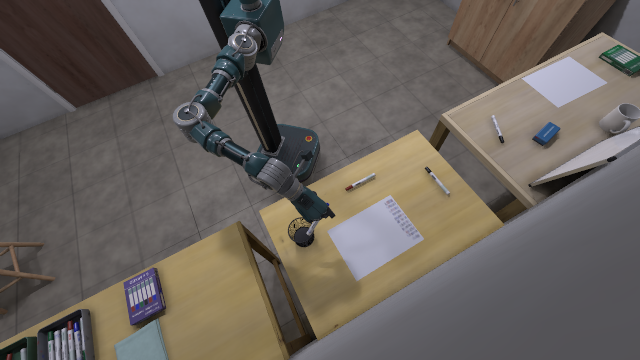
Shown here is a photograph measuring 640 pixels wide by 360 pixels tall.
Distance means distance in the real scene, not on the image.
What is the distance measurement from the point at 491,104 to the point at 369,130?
1.012 metres

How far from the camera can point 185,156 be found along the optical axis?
2178mm

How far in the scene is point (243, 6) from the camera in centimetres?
96.6

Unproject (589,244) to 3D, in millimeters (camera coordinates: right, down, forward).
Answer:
(96, 23, 95)

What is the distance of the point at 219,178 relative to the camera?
6.756 ft

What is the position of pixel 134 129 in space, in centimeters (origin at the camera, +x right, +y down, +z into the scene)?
(-162.1, -44.1, 235.1)

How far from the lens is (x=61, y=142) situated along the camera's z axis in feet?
7.690

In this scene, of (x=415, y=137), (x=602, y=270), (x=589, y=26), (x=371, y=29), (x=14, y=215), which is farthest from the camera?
(x=371, y=29)

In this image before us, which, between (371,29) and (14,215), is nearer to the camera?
(14,215)

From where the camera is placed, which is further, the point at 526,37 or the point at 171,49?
the point at 171,49

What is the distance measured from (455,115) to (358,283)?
85.2cm

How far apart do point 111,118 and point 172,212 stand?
123.0cm

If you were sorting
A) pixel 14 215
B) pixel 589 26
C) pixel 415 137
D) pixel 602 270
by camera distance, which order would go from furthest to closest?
pixel 14 215 → pixel 589 26 → pixel 415 137 → pixel 602 270

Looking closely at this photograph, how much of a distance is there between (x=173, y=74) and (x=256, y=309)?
2572 millimetres

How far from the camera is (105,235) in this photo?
6.276ft

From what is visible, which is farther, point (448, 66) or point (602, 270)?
point (448, 66)

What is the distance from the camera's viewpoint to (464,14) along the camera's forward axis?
87.48 inches

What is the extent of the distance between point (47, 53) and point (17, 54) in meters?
0.172

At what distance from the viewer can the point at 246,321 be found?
0.916m

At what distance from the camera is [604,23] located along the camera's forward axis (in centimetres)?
180.8

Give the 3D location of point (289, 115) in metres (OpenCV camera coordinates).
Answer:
(-0.260, -0.550, 2.294)

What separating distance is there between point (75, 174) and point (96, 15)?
1253mm

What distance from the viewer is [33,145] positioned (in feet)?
7.716
